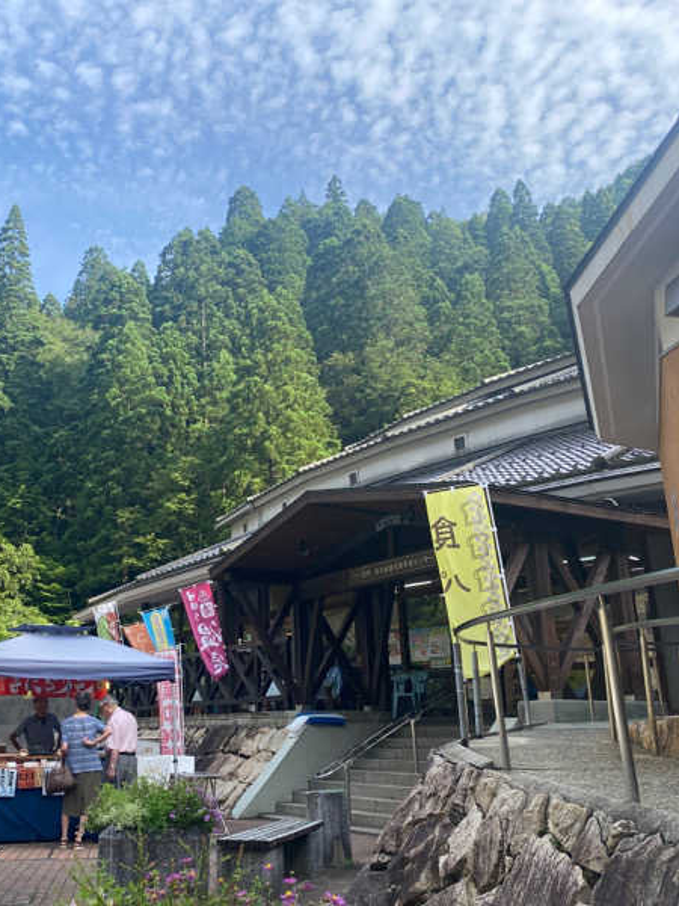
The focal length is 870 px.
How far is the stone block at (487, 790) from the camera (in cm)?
472.3
